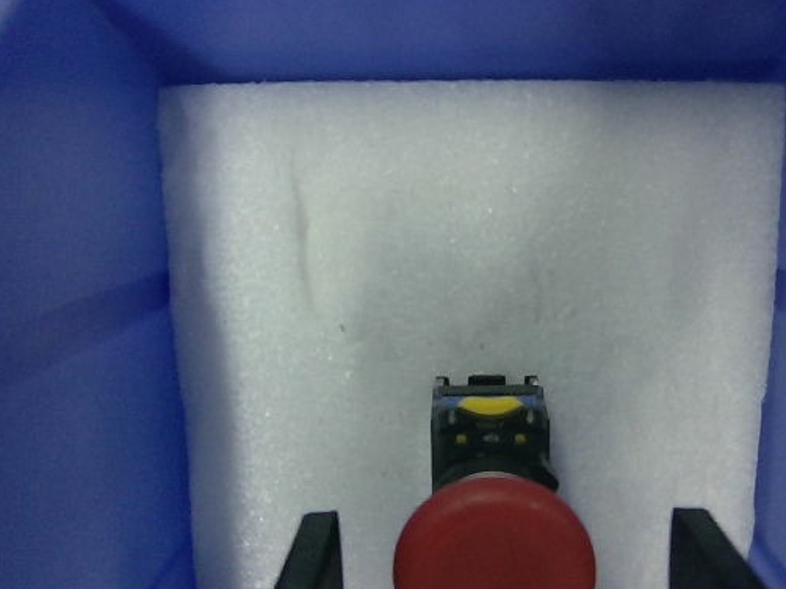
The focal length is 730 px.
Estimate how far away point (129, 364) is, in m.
0.19
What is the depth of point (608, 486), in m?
0.21
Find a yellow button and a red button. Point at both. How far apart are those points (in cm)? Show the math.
Yellow button: at (481, 406), depth ≈ 17.0 cm
Red button: at (495, 556), depth ≈ 13.3 cm
Offset across the image ≈ 2.1 cm
Depth offset = 17.0 - 13.3 = 3.7 cm
Total distance = √(offset across the image² + depth offset²) = √(2.1² + 3.7²) = 4.3 cm
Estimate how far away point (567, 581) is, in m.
0.13
